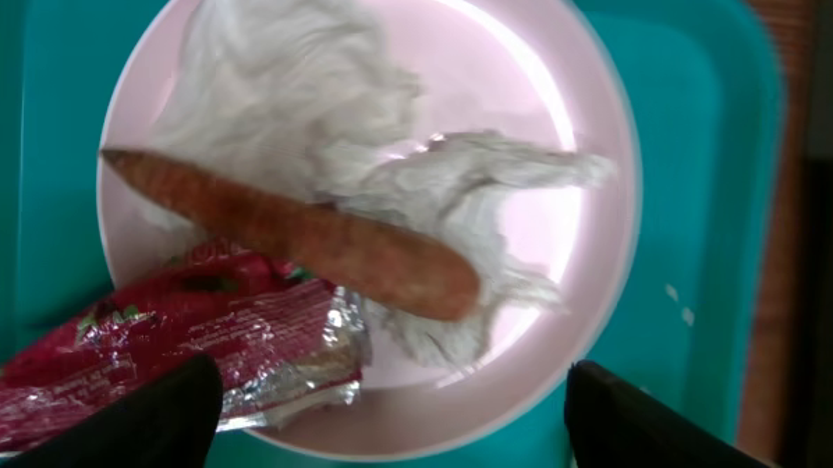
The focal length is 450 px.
side-to-side offset of the pale pink plate near x=495, y=41 from fingertips
Roughly is fine. Don't use digits. Answer: four centimetres right
vertical gripper-frame offset to the pale pink plate near x=495, y=41? Roughly is fine. Don't use digits. Answer: six centimetres up
From the fingertips, how far forward (along the gripper axis) is the orange-brown sausage near x=371, y=256? Roughly is fine. Don't use digits. Answer: five centimetres
